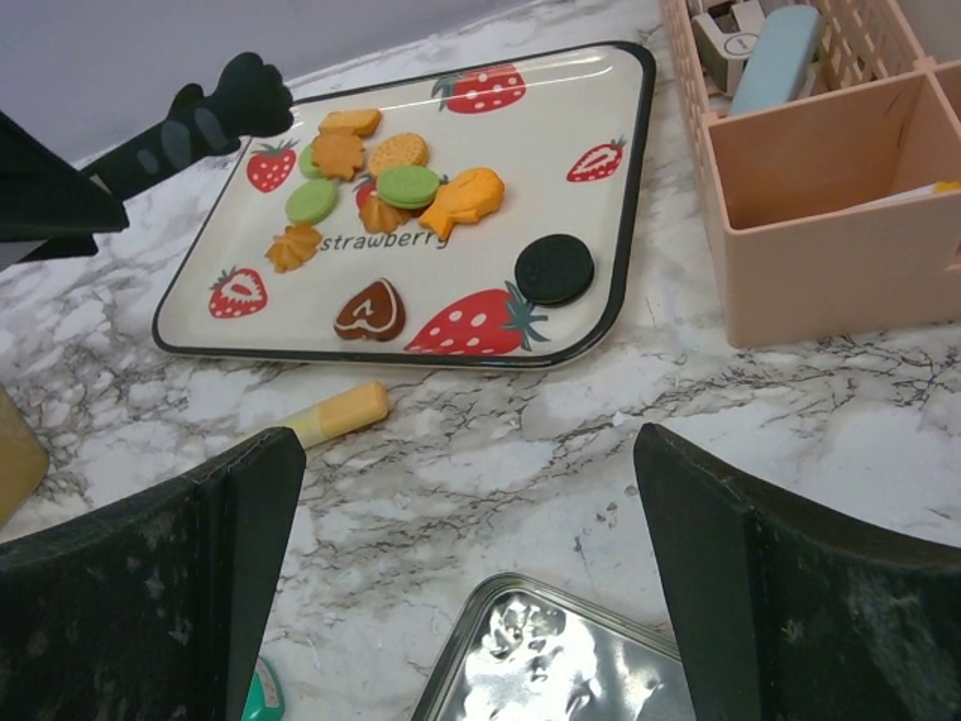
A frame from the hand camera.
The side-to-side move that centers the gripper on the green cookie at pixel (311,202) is 12.8 cm left.
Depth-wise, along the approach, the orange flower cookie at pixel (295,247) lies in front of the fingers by 27.1 cm.
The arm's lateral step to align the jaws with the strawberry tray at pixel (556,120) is 5.8 cm right.
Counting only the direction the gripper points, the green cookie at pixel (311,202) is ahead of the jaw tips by 31.3 cm.
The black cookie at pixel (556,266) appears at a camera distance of 33.6 cm.
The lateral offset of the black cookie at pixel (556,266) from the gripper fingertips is 4.7 cm right.
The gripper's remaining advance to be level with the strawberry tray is 31.9 cm.
